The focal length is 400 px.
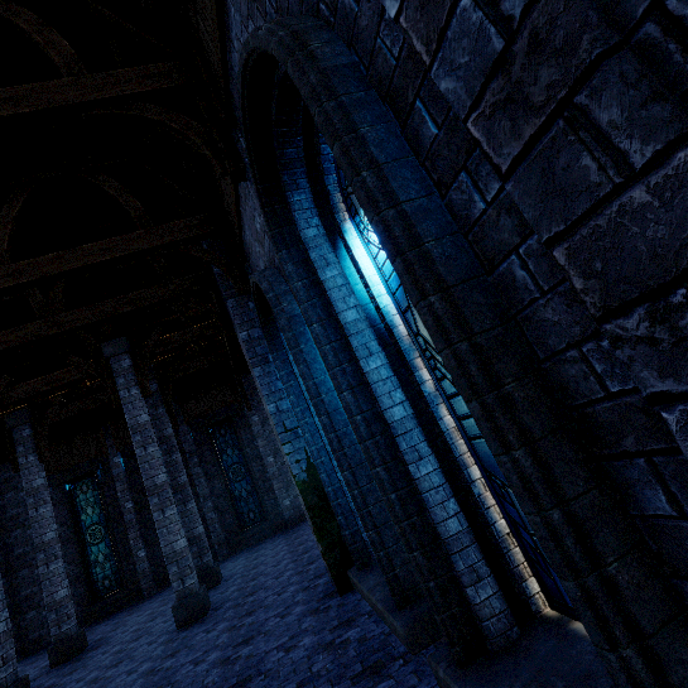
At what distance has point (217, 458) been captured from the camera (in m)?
18.2

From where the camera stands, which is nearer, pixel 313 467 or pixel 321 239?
pixel 321 239

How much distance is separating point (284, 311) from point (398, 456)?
2238 mm

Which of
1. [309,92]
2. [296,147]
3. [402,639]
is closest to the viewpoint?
[309,92]

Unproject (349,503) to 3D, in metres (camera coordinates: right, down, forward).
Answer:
(0.05, 2.17, 5.66)

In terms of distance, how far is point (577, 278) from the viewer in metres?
1.14

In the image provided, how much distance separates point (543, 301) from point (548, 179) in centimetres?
41

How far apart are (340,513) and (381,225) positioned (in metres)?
4.96

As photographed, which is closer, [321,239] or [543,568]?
[543,568]

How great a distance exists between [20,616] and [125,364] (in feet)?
39.4

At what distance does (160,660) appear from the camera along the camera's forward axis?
25.0 feet

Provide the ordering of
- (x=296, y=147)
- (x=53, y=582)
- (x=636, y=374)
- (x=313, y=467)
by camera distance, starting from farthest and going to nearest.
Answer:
1. (x=53, y=582)
2. (x=313, y=467)
3. (x=296, y=147)
4. (x=636, y=374)

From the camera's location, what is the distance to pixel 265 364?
25.8ft

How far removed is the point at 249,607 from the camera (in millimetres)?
8525

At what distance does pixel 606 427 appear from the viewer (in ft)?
4.35

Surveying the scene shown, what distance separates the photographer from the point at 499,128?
1181 mm

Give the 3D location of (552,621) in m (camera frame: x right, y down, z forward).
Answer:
(1.29, 1.72, 2.67)

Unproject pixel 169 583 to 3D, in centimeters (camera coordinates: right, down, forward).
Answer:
(-702, 956, 1624)

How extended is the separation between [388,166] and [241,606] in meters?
9.92

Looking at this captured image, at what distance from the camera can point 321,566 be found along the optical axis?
30.5ft

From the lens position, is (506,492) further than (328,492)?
No

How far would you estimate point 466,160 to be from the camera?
1.44 metres

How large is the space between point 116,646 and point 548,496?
12964mm
